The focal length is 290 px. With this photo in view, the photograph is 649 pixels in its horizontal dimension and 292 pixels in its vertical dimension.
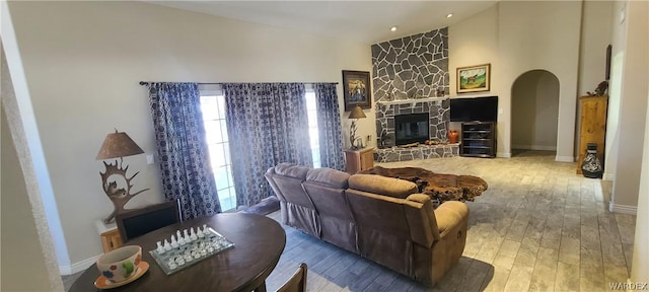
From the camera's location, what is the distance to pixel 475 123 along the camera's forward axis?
7.05 meters

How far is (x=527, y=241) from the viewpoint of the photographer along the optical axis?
10.1ft

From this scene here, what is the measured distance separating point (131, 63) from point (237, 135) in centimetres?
164

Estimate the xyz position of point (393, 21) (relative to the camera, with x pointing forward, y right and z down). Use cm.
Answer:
(612, 149, -266)

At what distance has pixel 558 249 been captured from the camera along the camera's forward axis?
2881mm

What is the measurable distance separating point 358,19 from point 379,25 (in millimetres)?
855

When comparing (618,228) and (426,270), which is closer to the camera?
(426,270)

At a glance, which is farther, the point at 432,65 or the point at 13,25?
the point at 432,65

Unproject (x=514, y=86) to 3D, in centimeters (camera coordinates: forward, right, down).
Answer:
(750, 500, -156)

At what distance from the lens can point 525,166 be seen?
5.97m

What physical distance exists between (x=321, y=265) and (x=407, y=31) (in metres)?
6.22

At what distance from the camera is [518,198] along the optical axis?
14.1ft

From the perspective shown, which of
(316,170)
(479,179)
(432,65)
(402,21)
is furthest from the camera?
(432,65)

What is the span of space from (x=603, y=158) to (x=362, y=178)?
17.2ft

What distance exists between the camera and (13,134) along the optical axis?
1.88 feet

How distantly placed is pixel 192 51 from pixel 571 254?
5.02 metres

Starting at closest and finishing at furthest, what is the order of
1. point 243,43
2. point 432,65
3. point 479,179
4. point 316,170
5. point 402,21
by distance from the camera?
point 316,170 < point 479,179 < point 243,43 < point 402,21 < point 432,65

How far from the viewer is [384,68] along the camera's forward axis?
778 cm

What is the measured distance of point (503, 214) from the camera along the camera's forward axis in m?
3.80

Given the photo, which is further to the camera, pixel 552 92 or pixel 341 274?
pixel 552 92

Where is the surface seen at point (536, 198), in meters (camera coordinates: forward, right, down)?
(4.25, 3.16, 0.78)

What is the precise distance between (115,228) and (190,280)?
207 cm

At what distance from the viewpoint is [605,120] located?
16.2ft
